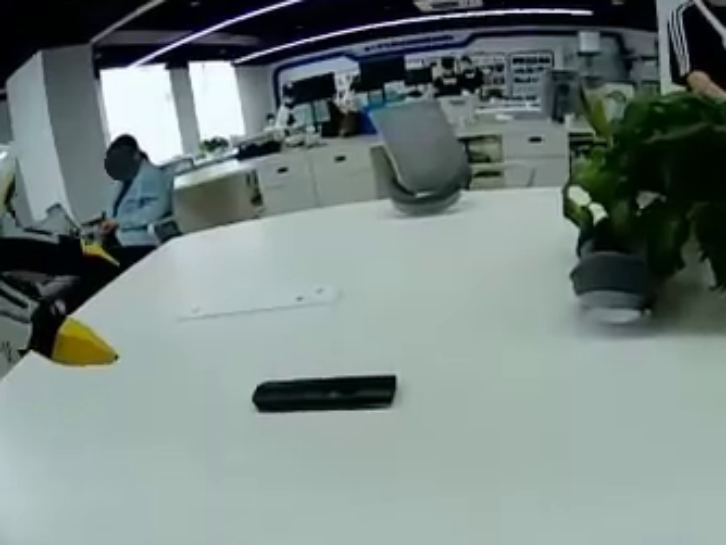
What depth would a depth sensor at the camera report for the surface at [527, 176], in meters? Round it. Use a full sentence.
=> Measured from the camera, the surface at [527, 176] is 2.5 m away.
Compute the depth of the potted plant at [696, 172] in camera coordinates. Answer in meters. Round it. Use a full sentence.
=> The camera depth at the potted plant at [696, 172] is 0.4 m.
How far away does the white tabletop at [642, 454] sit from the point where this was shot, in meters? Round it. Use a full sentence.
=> The camera is separated from the white tabletop at [642, 454] by 0.3 m.
